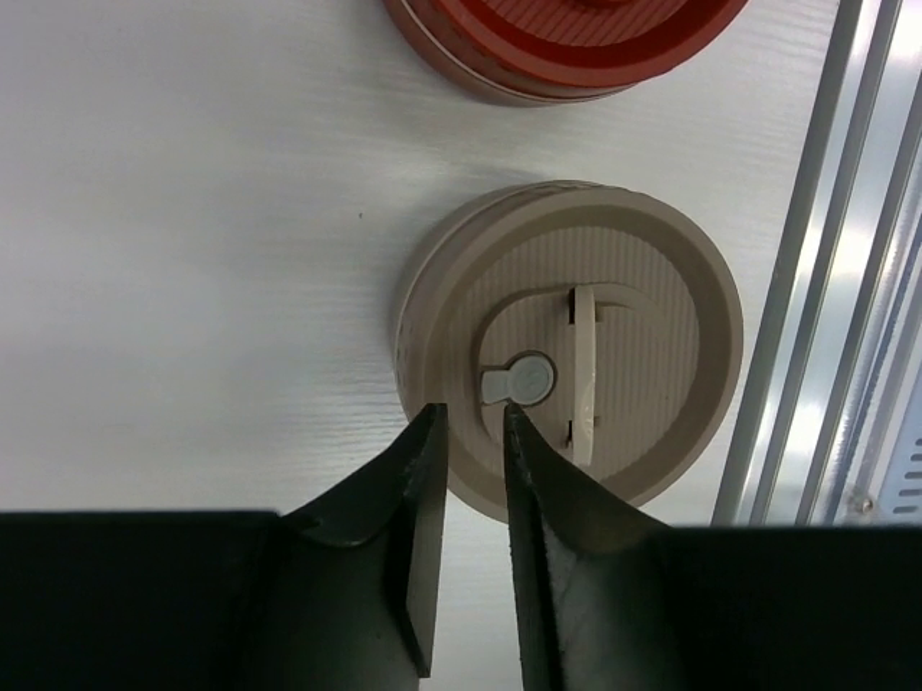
Input: fingers to the round beige lid how far
(in inches)
Output: approx. 2.0 inches
